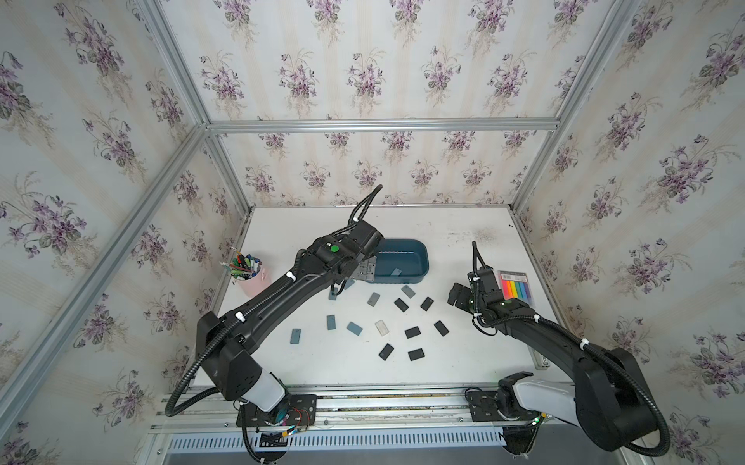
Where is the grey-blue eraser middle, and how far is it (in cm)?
(355, 329), 88.1 cm
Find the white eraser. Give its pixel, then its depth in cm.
(380, 325), 88.5 cm
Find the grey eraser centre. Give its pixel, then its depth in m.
(374, 297), 0.950 m
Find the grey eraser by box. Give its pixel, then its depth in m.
(408, 291), 0.964 m
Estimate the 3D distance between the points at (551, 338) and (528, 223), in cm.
79.5
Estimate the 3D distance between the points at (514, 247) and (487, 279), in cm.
49.4
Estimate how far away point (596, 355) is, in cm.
45.1
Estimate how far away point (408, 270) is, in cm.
101.0
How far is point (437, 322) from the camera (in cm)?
88.9
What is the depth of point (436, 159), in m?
1.115
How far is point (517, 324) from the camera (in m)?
0.580
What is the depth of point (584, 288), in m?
0.904
